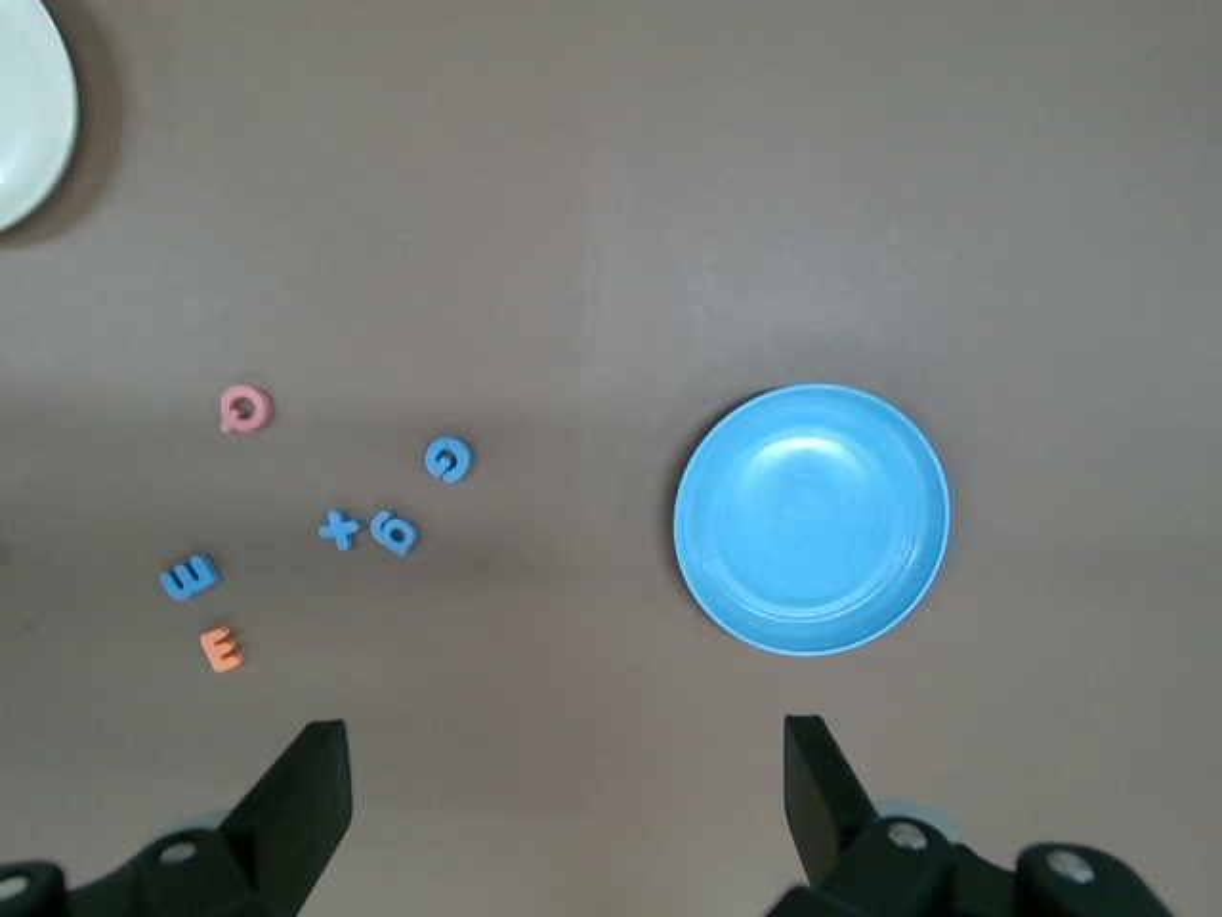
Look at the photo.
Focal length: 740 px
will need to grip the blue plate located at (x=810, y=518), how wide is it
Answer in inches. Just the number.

7.8

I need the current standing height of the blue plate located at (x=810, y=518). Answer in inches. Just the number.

0.8

